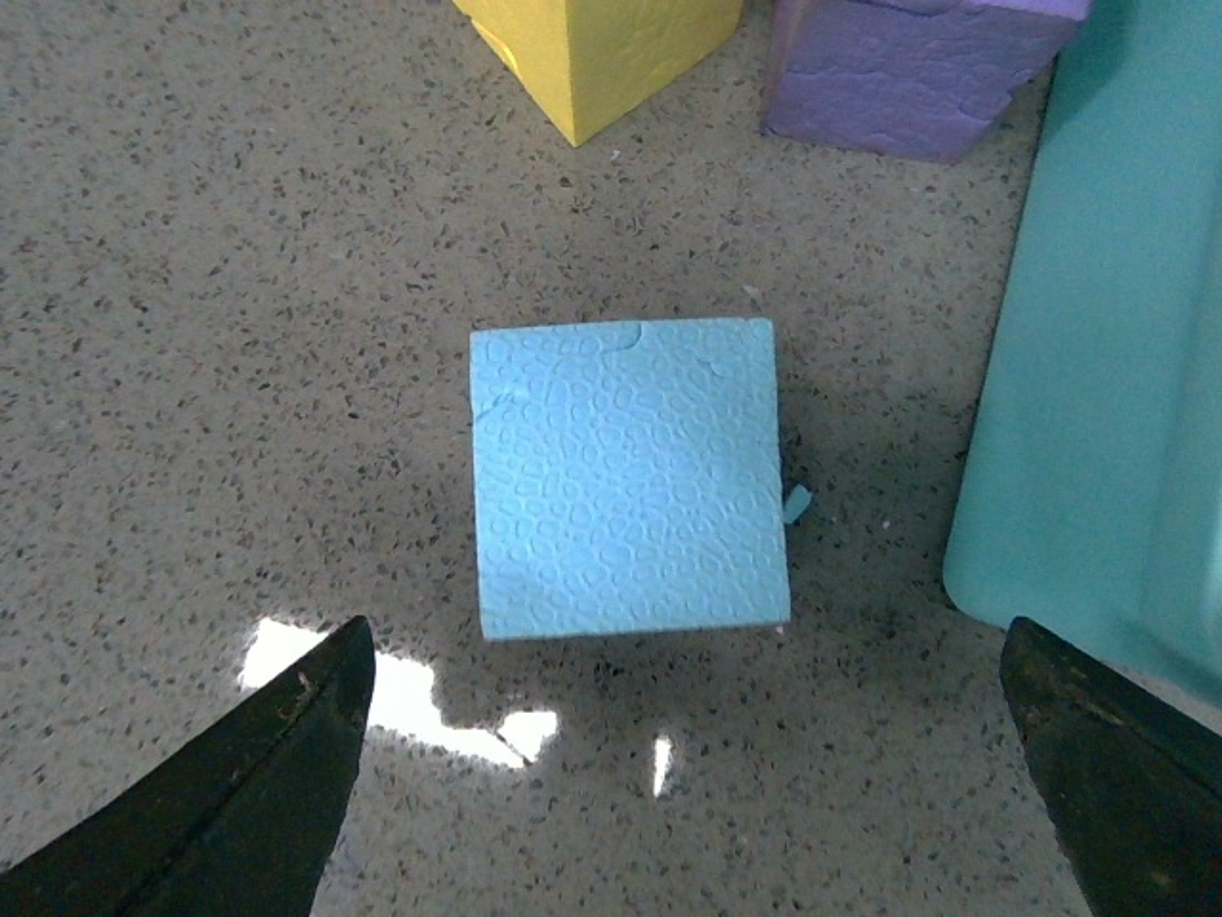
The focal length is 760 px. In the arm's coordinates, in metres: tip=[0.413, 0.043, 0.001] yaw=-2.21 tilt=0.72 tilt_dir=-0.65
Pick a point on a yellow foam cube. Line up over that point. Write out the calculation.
Yellow foam cube: pixel (592, 58)
Where the gripper would land: (652, 632)
Offset right in the picture ~ -0.014 m
Offset up in the picture ~ 0.129 m
Picture right, in the arm's axes = (cos(yaw), sin(yaw)) = (cos(-2.21), sin(-2.21)) = (-0.597, -0.803)
Picture up, in the arm's axes = (-sin(yaw), cos(yaw)) = (0.803, -0.597)
Move = offset right * picture right + offset up * picture up = -0.014 * (-0.597, -0.803) + 0.129 * (0.803, -0.597) = (0.112, -0.066) m
Target = tip + move = (0.413, 0.043) + (0.112, -0.066) = (0.525, -0.023) m
Distance to move = sqrt(0.112**2 + (-0.066)**2) = 0.130 m
Lined up to begin with (within 0.02 m)? 0.130 >= 0.02, so no
